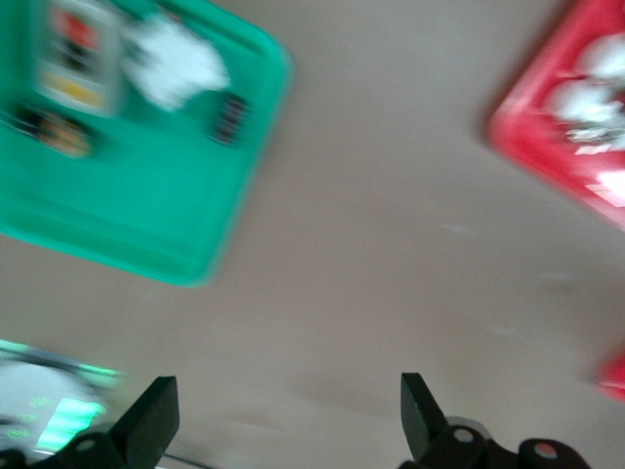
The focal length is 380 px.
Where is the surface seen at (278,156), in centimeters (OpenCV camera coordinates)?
(-4.4, -9.9, 45.6)

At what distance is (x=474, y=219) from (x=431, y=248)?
2.78 inches

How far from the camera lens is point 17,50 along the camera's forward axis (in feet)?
1.190

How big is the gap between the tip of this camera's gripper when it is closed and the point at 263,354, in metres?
0.490

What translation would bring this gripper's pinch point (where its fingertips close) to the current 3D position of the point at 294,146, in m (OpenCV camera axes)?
(-0.015, -0.173, 0.287)

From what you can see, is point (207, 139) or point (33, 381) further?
point (33, 381)

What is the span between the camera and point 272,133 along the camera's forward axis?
0.441 meters

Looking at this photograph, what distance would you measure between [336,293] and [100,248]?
32.9 cm

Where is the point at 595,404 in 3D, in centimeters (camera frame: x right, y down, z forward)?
(57.7, 34.1, 77.4)

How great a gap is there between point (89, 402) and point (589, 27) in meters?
0.865

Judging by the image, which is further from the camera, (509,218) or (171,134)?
(509,218)

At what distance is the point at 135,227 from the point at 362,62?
34.6cm

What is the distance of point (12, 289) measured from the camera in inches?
20.81

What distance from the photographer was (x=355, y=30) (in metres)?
0.392

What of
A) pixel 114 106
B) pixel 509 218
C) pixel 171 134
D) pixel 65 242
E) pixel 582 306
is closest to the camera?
pixel 114 106

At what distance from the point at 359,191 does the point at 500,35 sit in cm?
22.8

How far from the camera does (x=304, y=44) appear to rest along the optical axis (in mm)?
395

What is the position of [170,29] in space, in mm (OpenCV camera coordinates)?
(-136, -196, 351)

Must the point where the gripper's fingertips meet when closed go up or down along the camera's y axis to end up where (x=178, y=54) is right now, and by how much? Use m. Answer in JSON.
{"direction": "up", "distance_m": 0.240}

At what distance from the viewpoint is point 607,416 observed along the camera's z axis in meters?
0.800

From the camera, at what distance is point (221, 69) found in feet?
1.314

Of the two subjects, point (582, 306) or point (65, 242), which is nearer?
point (65, 242)

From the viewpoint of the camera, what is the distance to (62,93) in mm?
358

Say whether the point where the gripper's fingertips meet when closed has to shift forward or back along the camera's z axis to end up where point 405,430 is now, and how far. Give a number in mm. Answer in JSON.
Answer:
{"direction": "back", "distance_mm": 23}

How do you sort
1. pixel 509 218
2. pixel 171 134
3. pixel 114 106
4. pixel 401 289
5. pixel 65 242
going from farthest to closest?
pixel 401 289 > pixel 509 218 > pixel 65 242 > pixel 171 134 > pixel 114 106

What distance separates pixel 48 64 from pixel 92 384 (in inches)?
20.49

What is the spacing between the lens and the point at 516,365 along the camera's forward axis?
694mm
